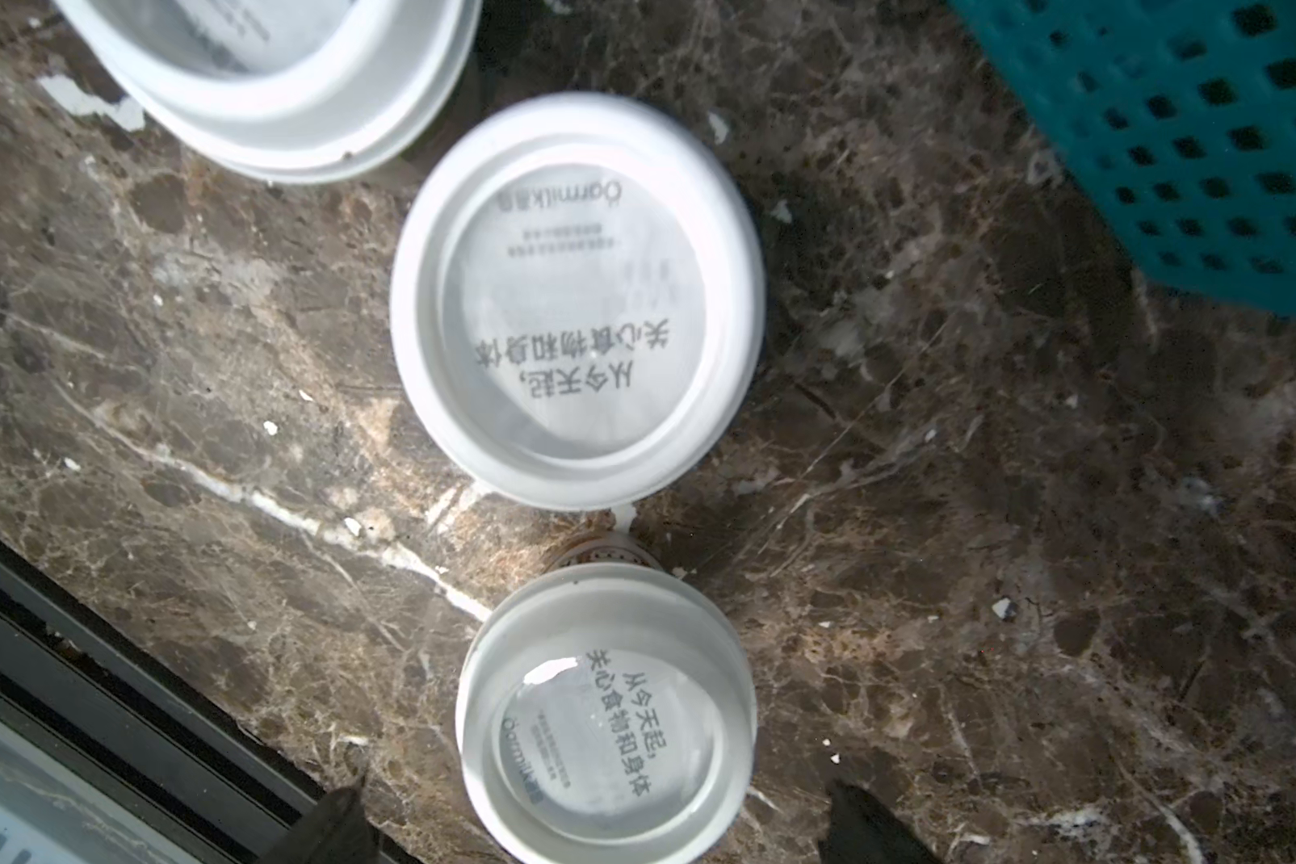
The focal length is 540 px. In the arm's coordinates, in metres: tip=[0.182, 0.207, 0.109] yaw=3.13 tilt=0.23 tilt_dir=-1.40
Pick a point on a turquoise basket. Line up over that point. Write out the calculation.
Turquoise basket: pixel (1204, 106)
Going straight down, the gripper lands at: (598, 718)
Error right in the picture ≈ 0.116 m
Error up in the picture ≈ 0.116 m
Picture right, in the arm's axes = (cos(yaw), sin(yaw)) = (cos(3.13), sin(3.13)) = (-1.000, 0.012)
Picture up, in the arm's axes = (-sin(yaw), cos(yaw)) = (-0.012, -1.000)
Move = error right * picture right + error up * picture up = 0.116 * (-1.000, 0.012) + 0.116 * (-0.012, -1.000) = (-0.117, -0.115) m
Target = tip + move = (0.182, 0.207) + (-0.117, -0.115) = (0.065, 0.092) m
Distance to move = sqrt((-0.117)^2 + (-0.115)^2) = 0.164 m
Lined up to begin with (within 0.02 m)? 0.164 >= 0.02, so no
